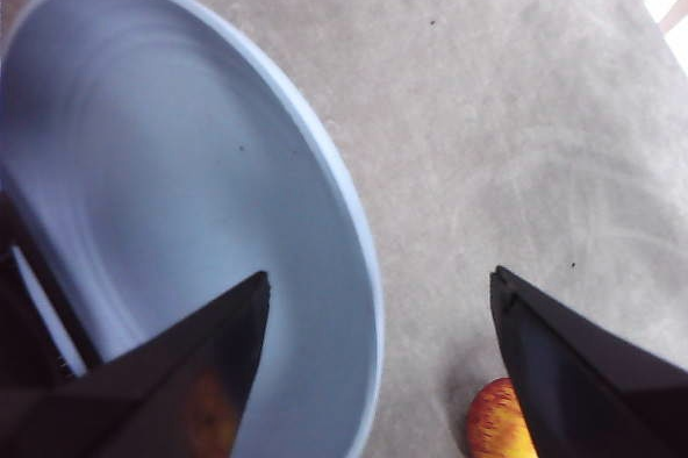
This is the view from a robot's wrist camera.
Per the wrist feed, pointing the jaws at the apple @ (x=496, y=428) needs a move down.
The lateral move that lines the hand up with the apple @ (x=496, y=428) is 7.2 centimetres to the right.
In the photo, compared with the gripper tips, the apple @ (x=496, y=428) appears lower.
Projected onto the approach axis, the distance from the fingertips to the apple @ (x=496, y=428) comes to 15.2 centimetres.
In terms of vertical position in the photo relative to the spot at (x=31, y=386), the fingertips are further up.
